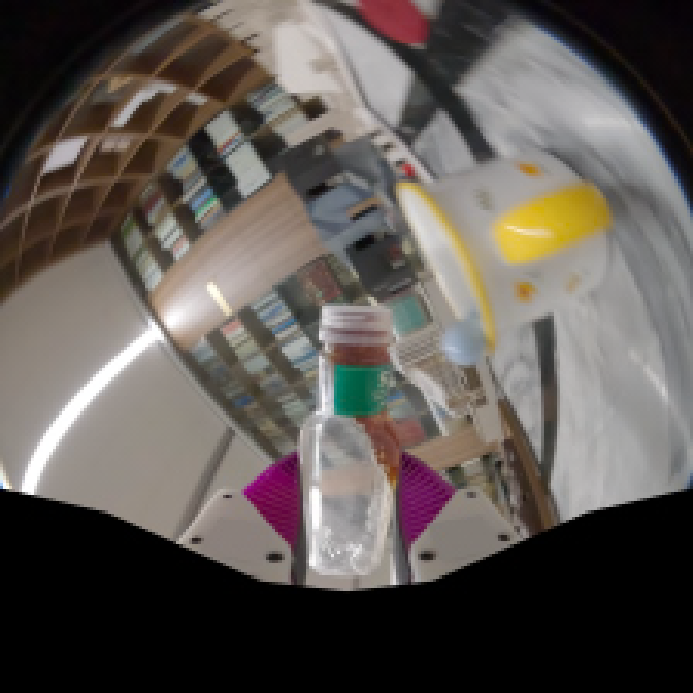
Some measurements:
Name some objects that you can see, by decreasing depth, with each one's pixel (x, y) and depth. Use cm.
- red object: [409, 431], 286.0 cm
- book: [242, 162], 168.8 cm
- bookshelf: [236, 153], 164.8 cm
- white yellow mug: [508, 242], 7.5 cm

